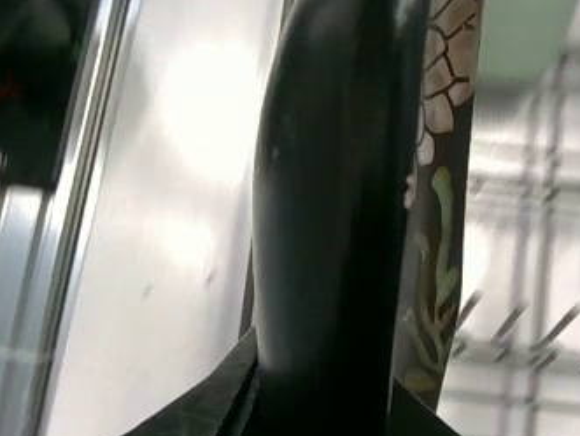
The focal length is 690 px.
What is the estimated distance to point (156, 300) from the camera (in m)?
0.444

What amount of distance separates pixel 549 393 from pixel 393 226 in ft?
1.258

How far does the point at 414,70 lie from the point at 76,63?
428 millimetres

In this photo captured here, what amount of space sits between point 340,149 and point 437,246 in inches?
3.90

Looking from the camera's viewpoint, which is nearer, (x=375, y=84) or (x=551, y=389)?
(x=375, y=84)

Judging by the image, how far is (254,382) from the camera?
10.1cm

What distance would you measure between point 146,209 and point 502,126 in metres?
0.234

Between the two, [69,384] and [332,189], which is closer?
[332,189]

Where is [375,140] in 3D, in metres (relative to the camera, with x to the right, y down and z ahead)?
(0.009, -0.008, 0.074)

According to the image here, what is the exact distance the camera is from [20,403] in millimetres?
441

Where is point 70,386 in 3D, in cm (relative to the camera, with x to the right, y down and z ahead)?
(-13.8, 10.7, 44.0)

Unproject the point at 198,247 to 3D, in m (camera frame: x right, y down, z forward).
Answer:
(-0.058, 0.020, 0.447)

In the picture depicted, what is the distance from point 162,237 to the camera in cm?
45.0

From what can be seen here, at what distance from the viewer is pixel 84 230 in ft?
1.491

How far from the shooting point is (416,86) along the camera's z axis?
0.074m

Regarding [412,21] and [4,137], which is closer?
[412,21]

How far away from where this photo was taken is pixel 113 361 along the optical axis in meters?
0.440

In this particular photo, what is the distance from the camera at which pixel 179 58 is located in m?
0.466

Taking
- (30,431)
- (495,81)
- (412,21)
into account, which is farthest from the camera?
(30,431)

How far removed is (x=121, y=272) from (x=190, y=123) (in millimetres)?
106

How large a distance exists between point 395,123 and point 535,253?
380mm

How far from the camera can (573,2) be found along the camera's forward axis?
0.363 meters

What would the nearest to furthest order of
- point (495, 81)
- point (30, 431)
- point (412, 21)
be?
1. point (412, 21)
2. point (495, 81)
3. point (30, 431)
